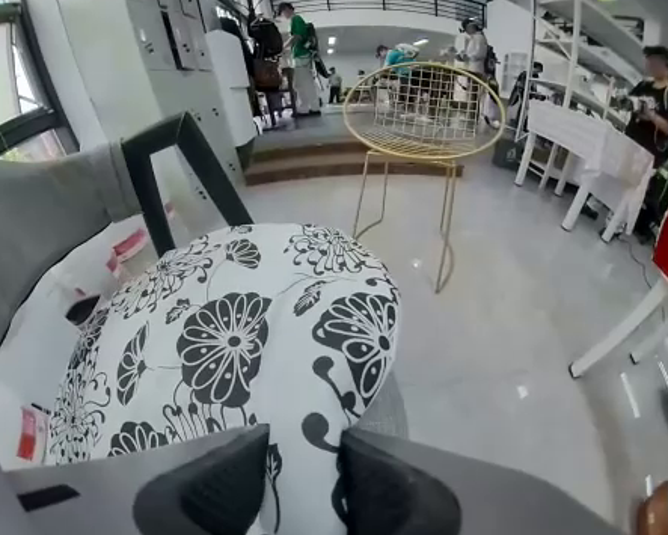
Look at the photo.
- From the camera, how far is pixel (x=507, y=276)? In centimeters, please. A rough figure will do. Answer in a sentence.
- The z-distance from the camera to pixel (x=507, y=276) is 89cm.
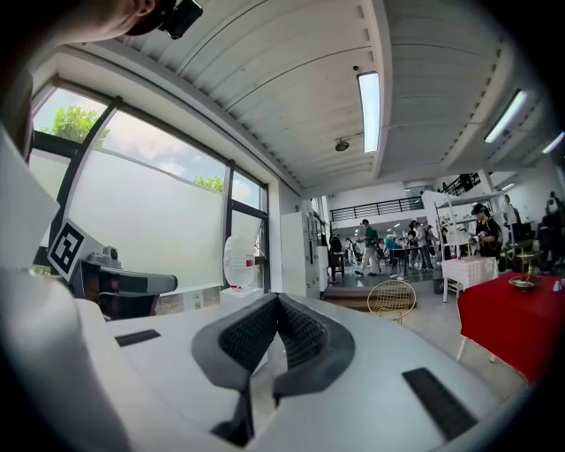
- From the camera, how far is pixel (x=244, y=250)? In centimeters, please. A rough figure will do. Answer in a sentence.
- The z-distance from the camera to pixel (x=244, y=250) is 109cm.
